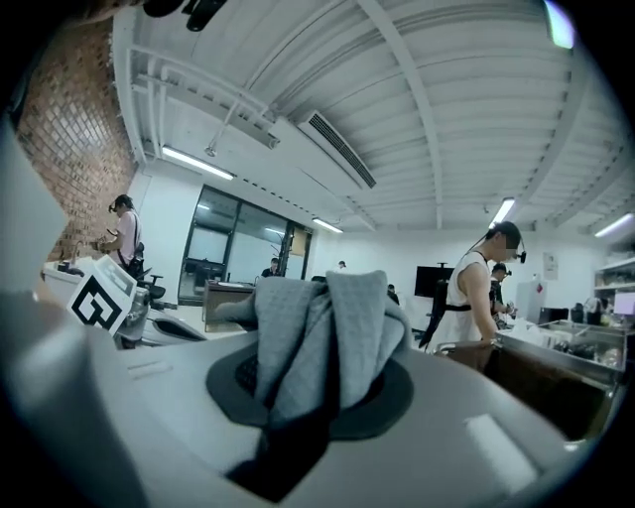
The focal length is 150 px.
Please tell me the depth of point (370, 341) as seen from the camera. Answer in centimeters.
6.1

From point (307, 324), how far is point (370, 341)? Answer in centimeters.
3.2

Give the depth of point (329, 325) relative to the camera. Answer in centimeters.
6.9

